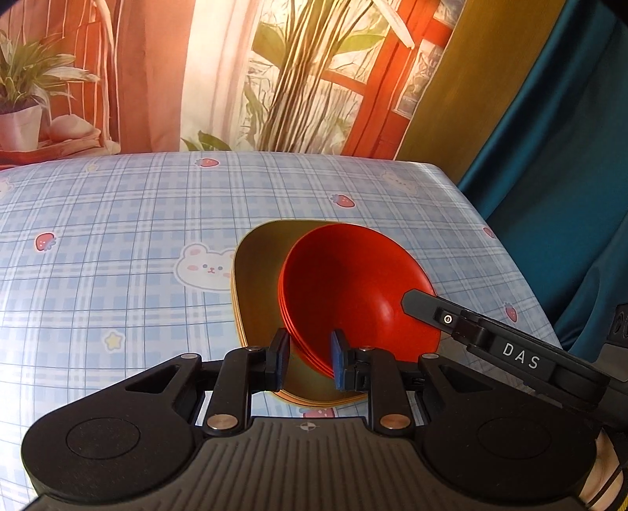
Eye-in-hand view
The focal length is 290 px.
pixel 272,171 distance to camera: 37 centimeters
pixel 499,82 camera distance: 46 centimeters
nearer the camera, pixel 455,119 or pixel 177,361: pixel 177,361
pixel 339,32 z distance from camera: 33 centimeters
d(pixel 339,32, pixel 84,144): 45 centimeters
estimated depth of pixel 381,206: 38 centimeters
direct distance pixel 177,361–pixel 455,119: 70 centimeters
